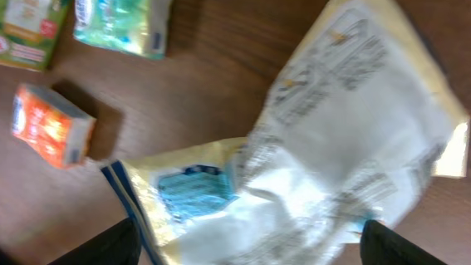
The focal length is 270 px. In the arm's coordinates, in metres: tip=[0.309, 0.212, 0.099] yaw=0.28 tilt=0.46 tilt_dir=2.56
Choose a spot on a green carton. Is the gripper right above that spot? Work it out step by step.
Green carton: at (25, 7)
Going straight down, the gripper lands at: (296, 170)
Offset right in the image ≈ -0.225 m
Offset up in the image ≈ 0.130 m
Image right, in the arm's axes = (cos(yaw), sin(yaw)) = (cos(0.28), sin(0.28)) = (0.961, 0.276)
Image up, in the arm's axes = (-sin(yaw), cos(yaw)) = (-0.276, 0.961)
Move = offset right × image right + offset up × image up = -0.225 × (0.961, 0.276) + 0.130 × (-0.276, 0.961) = (-0.252, 0.063) m
Goal = tip + move = (0.309, 0.212) + (-0.252, 0.063) = (0.057, 0.275) m
Length of the move = √((-0.252)² + 0.063²) = 0.260 m
Lined up (within 0.02 m)? 0.260 ≥ 0.02, so no
